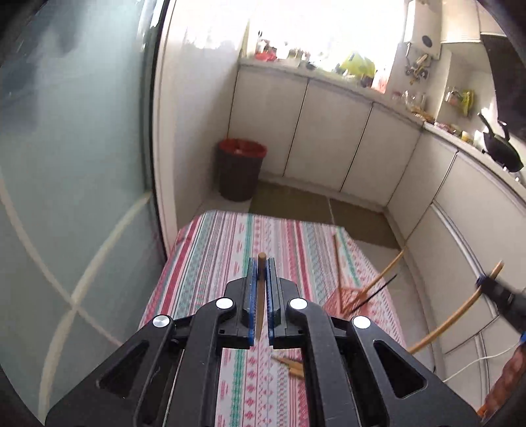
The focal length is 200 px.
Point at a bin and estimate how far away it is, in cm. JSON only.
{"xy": [240, 174], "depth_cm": 105.6}
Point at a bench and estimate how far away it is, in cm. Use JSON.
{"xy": [210, 256], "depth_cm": 49.9}
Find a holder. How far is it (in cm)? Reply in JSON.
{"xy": [342, 301], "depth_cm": 35.7}
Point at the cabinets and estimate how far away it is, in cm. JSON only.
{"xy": [329, 131], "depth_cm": 109.0}
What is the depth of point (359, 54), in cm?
94.6
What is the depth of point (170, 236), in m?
0.485
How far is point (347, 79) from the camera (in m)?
1.235
